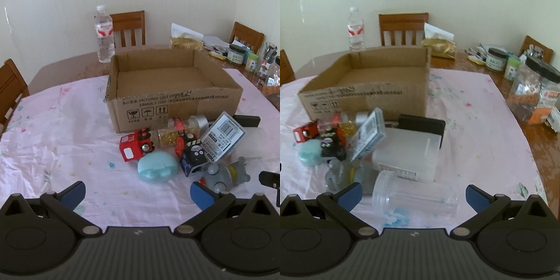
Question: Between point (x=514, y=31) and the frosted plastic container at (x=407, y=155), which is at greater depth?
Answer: point (x=514, y=31)

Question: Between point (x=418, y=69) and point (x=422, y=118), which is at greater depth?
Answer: point (x=418, y=69)

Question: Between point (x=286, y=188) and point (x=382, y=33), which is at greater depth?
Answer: point (x=382, y=33)

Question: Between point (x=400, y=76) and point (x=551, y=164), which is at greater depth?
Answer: point (x=400, y=76)

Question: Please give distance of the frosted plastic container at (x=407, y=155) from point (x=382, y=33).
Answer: 123.6 centimetres

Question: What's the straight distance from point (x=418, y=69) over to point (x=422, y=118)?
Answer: 25.9 centimetres

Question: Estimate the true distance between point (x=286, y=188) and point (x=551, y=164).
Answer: 48.5 centimetres

